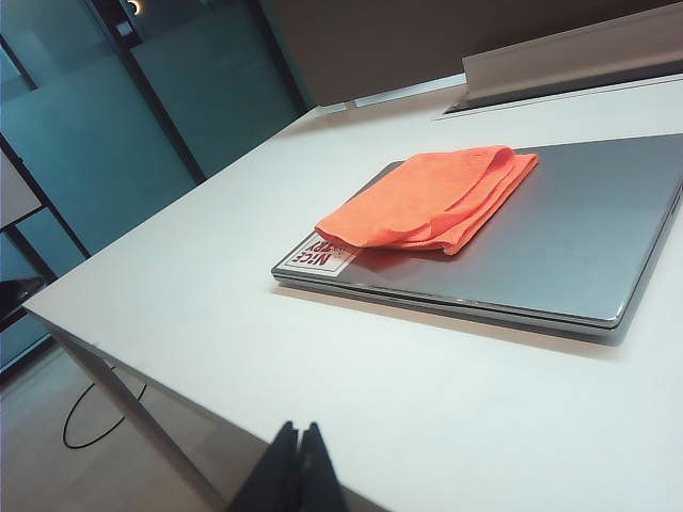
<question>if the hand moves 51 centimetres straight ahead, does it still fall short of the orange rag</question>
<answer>no</answer>
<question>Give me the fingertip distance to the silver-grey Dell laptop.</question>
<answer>about 27.3 centimetres</answer>
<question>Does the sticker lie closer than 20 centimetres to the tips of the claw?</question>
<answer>no</answer>
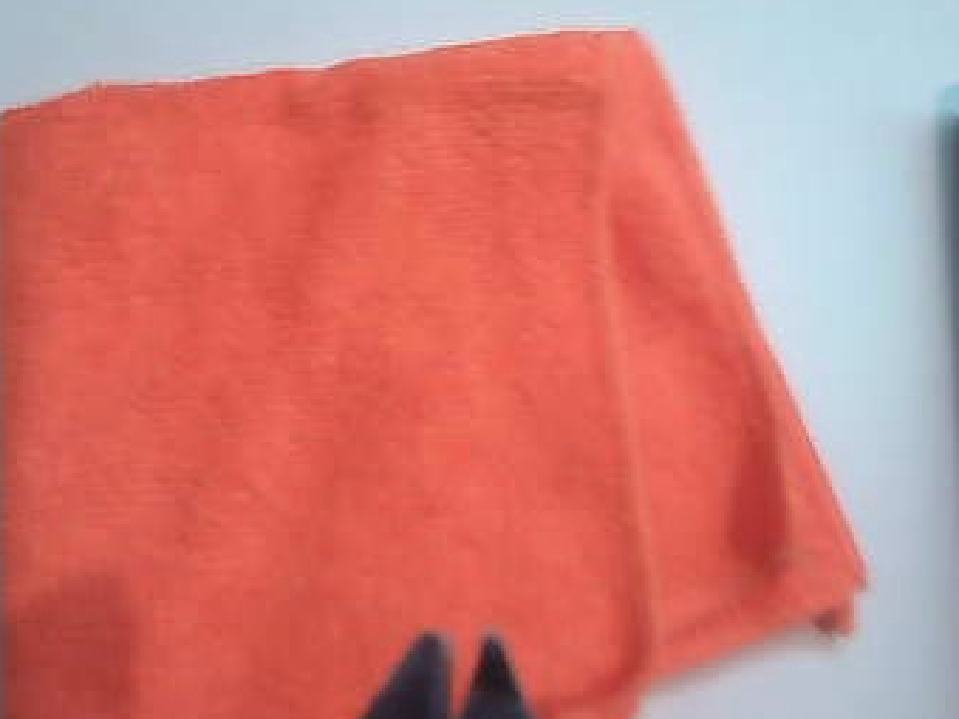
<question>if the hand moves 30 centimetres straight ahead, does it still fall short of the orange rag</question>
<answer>no</answer>
